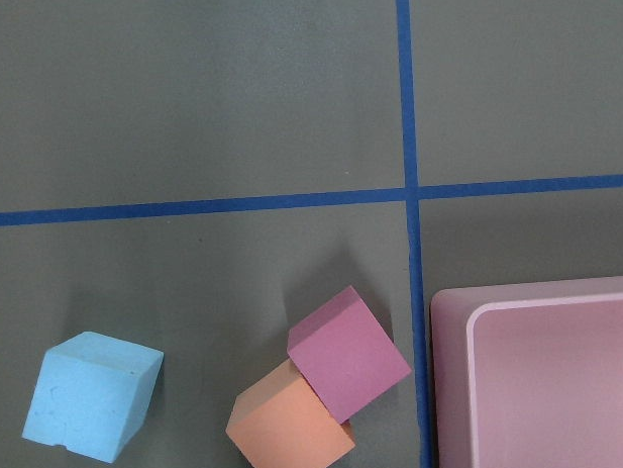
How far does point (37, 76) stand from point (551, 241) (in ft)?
1.346

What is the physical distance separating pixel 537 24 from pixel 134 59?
1.005 ft

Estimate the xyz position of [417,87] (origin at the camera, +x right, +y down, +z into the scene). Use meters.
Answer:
(0.081, -0.112, 0.355)

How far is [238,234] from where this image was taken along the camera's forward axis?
35.5 centimetres

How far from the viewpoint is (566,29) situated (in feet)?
1.170

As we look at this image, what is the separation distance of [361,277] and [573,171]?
0.184 m

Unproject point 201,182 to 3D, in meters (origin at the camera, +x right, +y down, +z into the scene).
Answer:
(-0.083, -0.039, 0.352)

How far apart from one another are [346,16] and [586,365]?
0.328 metres

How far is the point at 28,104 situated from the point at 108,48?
73mm

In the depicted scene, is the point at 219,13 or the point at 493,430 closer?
the point at 219,13

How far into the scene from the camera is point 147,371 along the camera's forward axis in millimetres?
321

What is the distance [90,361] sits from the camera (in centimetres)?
30.1

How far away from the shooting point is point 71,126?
1.136 ft

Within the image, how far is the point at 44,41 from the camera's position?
1.122 ft

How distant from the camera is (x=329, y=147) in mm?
354

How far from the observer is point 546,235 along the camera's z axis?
0.365 metres

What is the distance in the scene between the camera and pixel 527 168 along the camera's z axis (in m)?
0.361

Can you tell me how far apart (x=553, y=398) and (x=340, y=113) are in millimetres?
279

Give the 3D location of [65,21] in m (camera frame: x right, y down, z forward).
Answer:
(-0.182, -0.157, 0.342)
